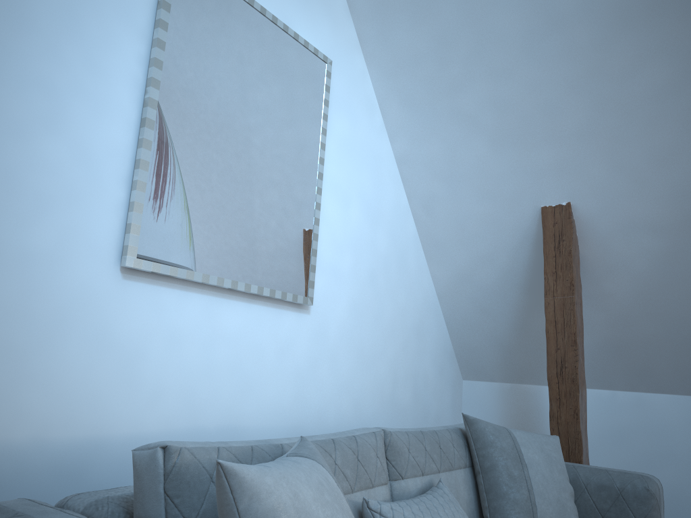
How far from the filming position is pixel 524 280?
3.40 metres

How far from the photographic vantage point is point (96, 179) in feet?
6.10

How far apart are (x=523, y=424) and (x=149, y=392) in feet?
8.38

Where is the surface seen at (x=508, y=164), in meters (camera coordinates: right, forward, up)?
(0.84, 3.10, 0.49)

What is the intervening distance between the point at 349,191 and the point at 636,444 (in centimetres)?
215

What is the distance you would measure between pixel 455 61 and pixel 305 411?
1.83 meters

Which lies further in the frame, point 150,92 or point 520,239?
point 520,239

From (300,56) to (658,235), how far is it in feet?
6.27

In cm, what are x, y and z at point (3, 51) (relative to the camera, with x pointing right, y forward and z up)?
(-94, 165, 57)

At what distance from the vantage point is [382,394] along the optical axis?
317 centimetres

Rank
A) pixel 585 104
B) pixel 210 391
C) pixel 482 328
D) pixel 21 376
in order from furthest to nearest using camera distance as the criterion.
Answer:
pixel 482 328
pixel 585 104
pixel 210 391
pixel 21 376

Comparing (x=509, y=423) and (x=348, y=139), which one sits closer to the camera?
(x=348, y=139)

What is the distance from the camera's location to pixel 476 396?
3.94m

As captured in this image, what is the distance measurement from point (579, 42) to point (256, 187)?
5.16ft

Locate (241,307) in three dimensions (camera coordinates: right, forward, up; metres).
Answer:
(-0.41, 2.35, -0.19)

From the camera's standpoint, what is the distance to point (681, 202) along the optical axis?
2781 millimetres

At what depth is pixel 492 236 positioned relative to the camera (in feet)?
11.0

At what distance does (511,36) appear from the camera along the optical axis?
2777 millimetres

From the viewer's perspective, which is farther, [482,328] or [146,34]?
[482,328]

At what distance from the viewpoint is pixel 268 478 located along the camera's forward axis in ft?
3.72

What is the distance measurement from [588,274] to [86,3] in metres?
2.63

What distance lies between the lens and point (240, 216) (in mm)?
2320

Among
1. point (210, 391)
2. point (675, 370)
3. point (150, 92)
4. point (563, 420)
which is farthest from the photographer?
point (675, 370)
